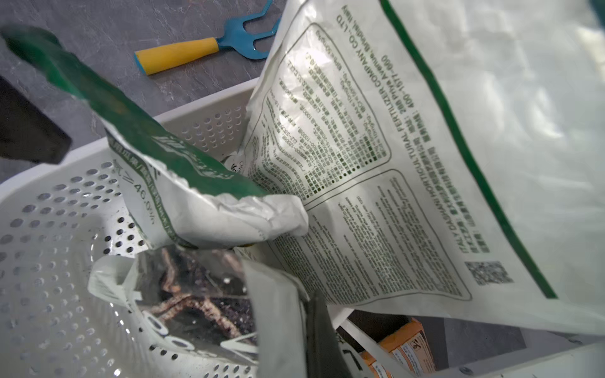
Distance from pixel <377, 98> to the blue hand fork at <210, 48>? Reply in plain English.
The blue hand fork at <210, 48> and pixel <377, 98> sit about 29 cm from each other.
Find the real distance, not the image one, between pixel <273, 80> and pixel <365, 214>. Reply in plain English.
Measured point to point, pixel <273, 80> and pixel <365, 214> are 10 cm apart.
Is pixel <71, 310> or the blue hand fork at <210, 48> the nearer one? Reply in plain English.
Of pixel <71, 310> and the blue hand fork at <210, 48>, the lower depth value goes to pixel <71, 310>.
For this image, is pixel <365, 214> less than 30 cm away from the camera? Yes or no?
yes
